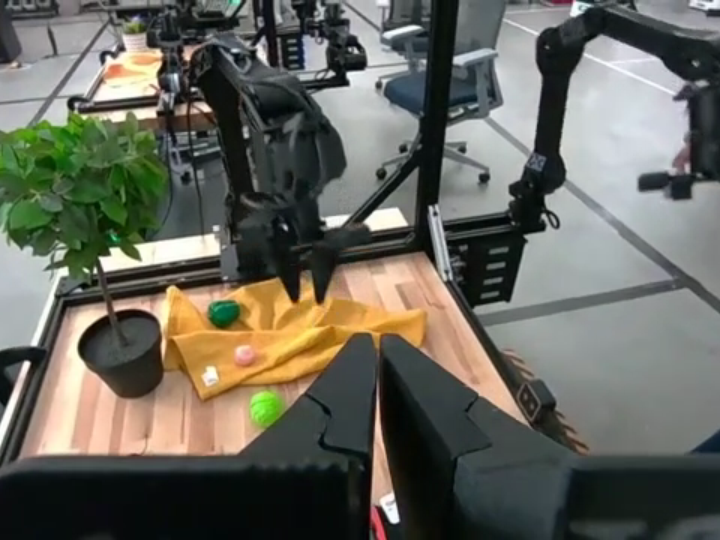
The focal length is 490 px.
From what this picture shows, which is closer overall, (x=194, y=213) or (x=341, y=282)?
(x=341, y=282)

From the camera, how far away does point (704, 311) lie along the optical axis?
2177 millimetres

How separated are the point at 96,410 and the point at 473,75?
95.80 inches

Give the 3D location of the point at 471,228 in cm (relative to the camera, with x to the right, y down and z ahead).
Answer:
(24.6, -9.1, 109.2)

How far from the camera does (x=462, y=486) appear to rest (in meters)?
0.058

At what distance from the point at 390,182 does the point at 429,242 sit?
0.167m

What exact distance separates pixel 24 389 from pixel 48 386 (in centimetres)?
3.3

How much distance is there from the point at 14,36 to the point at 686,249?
7.102 m

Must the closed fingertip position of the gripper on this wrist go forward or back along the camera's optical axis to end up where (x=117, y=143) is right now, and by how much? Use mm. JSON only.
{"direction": "forward", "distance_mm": 444}

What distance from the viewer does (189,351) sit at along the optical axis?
2.559 ft

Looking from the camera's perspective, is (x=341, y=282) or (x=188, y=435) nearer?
(x=188, y=435)

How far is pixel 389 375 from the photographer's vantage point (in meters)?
0.088

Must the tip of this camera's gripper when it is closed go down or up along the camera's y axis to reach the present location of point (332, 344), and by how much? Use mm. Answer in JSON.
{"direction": "down", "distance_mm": 105}

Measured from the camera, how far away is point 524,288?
2.296m

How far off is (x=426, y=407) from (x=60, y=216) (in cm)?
53.5

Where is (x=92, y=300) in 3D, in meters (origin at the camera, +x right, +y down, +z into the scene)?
(-0.513, 0.059, 0.904)

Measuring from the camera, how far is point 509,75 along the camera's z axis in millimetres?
4822

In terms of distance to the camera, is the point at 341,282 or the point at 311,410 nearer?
the point at 311,410

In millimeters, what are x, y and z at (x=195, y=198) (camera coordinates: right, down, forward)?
(-961, -415, 2799)

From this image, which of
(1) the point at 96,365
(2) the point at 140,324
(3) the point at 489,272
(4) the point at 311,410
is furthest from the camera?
(3) the point at 489,272

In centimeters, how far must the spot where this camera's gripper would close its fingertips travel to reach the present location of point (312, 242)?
52.7

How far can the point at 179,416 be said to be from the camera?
28.23 inches

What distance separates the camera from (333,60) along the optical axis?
1930 millimetres

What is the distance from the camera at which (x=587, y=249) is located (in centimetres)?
255.4

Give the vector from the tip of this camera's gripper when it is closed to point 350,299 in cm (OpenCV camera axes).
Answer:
(-2.5, 3.6, 81.5)

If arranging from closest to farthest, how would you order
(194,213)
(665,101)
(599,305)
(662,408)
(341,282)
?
(341,282) → (662,408) → (599,305) → (194,213) → (665,101)

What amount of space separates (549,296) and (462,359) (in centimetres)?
160.4
